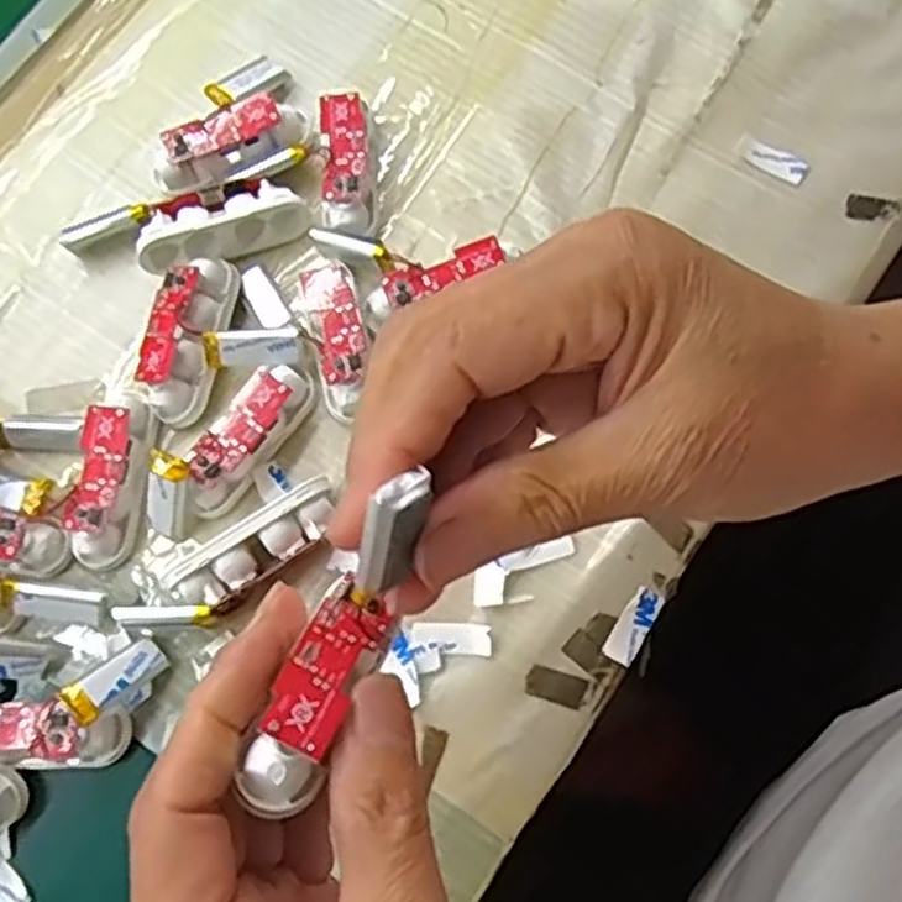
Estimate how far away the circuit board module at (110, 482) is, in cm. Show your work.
Edges: (124, 392), (94, 571)
Actual size ~ 6.3 cm
Apparent size = sqrt((124 - 94)**2 + (571 - 392)**2) = 181 px
Focal length ~ 920 px
Distance = focal length * actual size / apparent size = 920 * 6.3 / 181 = 32.0 cm
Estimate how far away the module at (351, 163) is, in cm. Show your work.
Edges: (346, 92), (348, 233)
Actual size ~ 5.3 cm
Apparent size = sqrt((348 - 346)**2 + (233 - 92)**2) = 141 px
Distance = focal length * actual size / apparent size = 920 * 5.3 / 141 = 34.6 cm
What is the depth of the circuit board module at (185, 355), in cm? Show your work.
Edges: (207, 258), (160, 422)
Actual size ~ 6.1 cm
Apparent size = sqrt((207 - 160)**2 + (422 - 258)**2) = 171 px
Distance = focal length * actual size / apparent size = 920 * 6.1 / 171 = 32.8 cm
